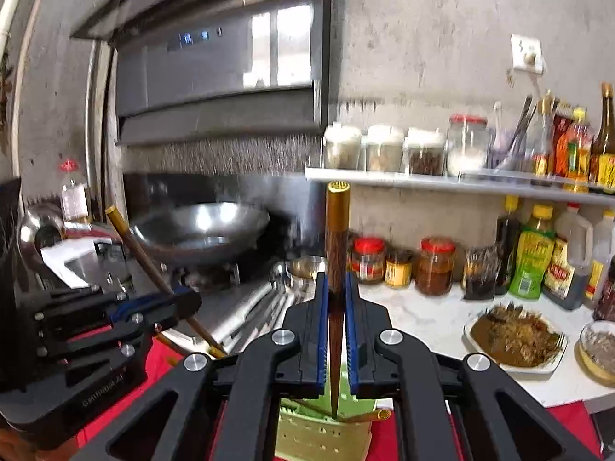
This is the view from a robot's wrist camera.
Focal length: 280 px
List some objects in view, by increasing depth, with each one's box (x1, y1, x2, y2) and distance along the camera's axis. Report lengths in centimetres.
white plate of food: [464, 303, 569, 376], 40.1 cm
green bottle: [509, 205, 554, 300], 55.7 cm
white-lidded jar: [404, 128, 446, 176], 56.2 cm
white-lidded jar: [366, 125, 405, 172], 57.8 cm
dark glass bottle: [495, 195, 521, 295], 59.2 cm
white-lidded jar: [322, 122, 362, 170], 60.5 cm
red-lidded glass jar: [415, 236, 456, 296], 62.3 cm
metal bowl: [287, 256, 326, 293], 67.0 cm
red-lidded glass jar: [352, 237, 386, 285], 68.5 cm
metal bowl: [132, 203, 269, 267], 76.5 cm

